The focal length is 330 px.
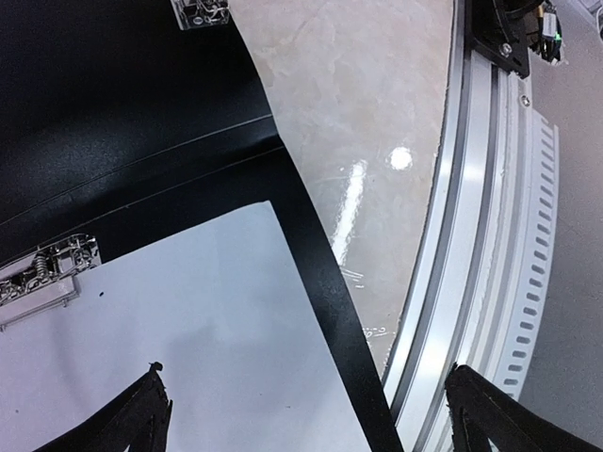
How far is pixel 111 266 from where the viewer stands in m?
0.149

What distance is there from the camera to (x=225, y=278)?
0.162 meters

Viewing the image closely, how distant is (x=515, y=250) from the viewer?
205 mm

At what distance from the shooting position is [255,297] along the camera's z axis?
16.5 cm

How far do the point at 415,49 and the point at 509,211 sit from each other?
13.4 centimetres

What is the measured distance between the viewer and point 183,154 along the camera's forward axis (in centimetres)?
16.2

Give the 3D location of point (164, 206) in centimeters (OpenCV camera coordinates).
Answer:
(-6.9, -1.0, 15.8)

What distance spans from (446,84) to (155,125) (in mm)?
193

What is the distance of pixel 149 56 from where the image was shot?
16.0cm

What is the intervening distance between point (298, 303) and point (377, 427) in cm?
9.3

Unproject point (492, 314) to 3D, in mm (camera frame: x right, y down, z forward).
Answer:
(129, 60, 196)

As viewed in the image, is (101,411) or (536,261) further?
(536,261)

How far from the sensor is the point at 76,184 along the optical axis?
14.7 cm

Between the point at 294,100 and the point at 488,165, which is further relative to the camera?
the point at 488,165

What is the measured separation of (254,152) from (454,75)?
0.161m

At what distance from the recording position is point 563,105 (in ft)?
0.795

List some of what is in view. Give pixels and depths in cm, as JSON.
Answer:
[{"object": "metal spring clip", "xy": [48, 274], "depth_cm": 13.8}]

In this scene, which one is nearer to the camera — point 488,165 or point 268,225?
point 268,225
